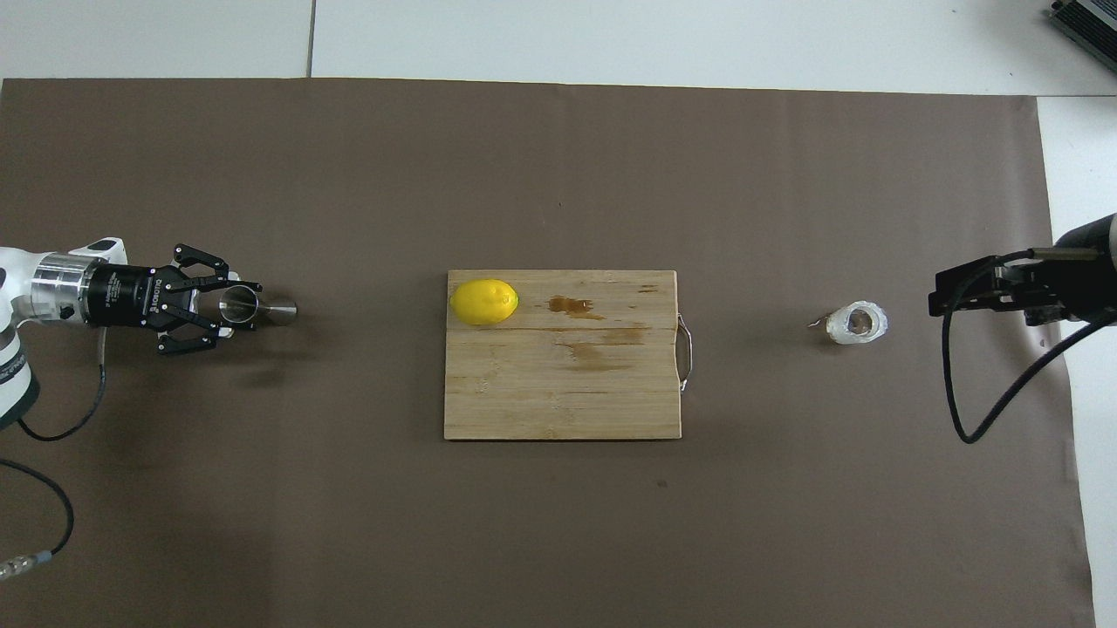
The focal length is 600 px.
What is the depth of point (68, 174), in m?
0.906
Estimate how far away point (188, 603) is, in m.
0.813
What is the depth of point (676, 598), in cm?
82.5
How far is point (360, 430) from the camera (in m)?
0.854
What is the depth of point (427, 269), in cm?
88.9
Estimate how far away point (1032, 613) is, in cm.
82.7
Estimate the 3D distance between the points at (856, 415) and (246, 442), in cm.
87.2
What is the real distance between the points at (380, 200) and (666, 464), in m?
0.573
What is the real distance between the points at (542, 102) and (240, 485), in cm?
70.9
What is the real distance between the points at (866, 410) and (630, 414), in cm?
34.3
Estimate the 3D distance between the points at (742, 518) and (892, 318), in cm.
36.6
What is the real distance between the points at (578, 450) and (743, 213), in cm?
43.2
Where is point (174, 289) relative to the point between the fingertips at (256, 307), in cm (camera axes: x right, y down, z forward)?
-8.3, -2.2, -3.7
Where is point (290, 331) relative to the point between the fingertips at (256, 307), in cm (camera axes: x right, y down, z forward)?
0.1, 3.3, 9.2
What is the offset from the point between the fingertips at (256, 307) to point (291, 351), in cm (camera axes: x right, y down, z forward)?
0.5, 6.2, 8.9
